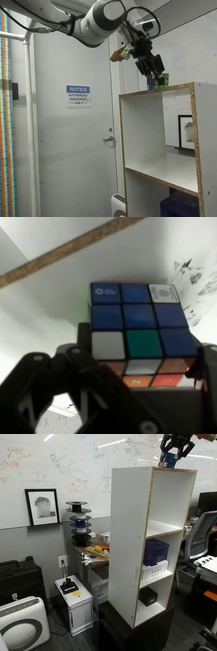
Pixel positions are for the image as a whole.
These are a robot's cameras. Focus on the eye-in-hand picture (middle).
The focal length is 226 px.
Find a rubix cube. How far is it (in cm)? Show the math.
Location: (139, 318)
Edge pixels: (91, 334), (191, 334)
Size in the image = 191 - 91 = 100 px
Actual size ≈ 6.0 cm
Distance = focal length × actual size / size in the image = 226 × 6.0 / 100 = 13.6 cm
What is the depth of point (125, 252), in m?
0.140
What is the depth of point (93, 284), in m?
0.151
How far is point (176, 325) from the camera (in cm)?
14.0
